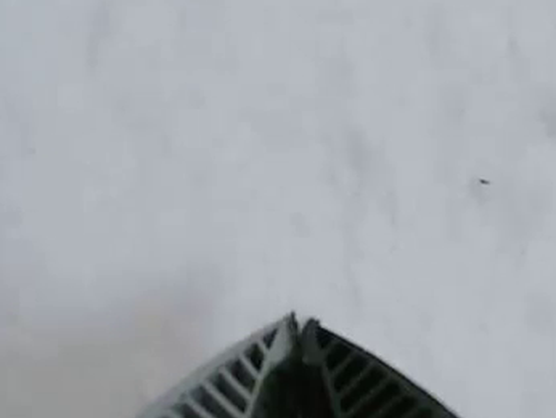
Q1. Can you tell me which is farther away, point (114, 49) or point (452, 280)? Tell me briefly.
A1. That's point (114, 49).

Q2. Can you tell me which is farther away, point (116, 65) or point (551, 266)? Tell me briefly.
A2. That's point (116, 65).

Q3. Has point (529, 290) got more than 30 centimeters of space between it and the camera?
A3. no

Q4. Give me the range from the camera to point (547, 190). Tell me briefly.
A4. It's 15.9 centimeters away.

